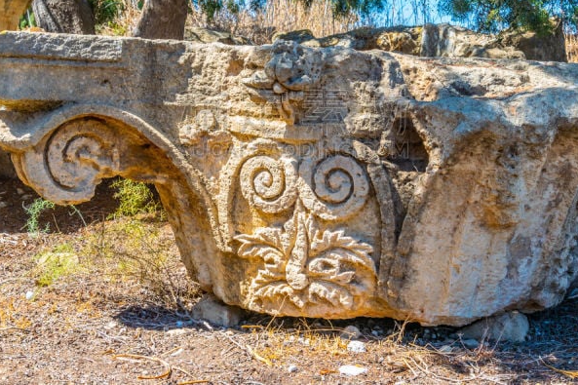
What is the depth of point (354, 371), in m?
2.803
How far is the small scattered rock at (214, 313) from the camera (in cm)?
328.7
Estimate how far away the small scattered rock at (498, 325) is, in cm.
310.5
